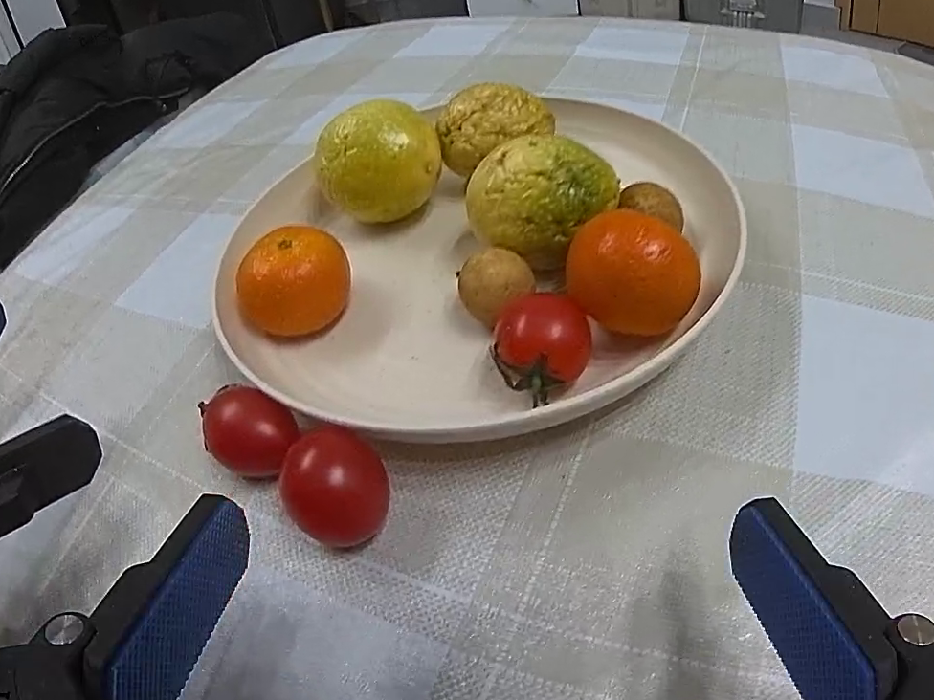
Q: Shifting the small brown fruit at 497,274 which way, right or left in the camera view, would widen the horizontal gap between it and the red tomato at 331,477?
A: right
Q: The arm sets a ruler down so it separates the small brown fruit at 497,274 from the red tomato at 331,477. Which side of the ruler is the red tomato at 331,477 on in the image, left or right?
A: left
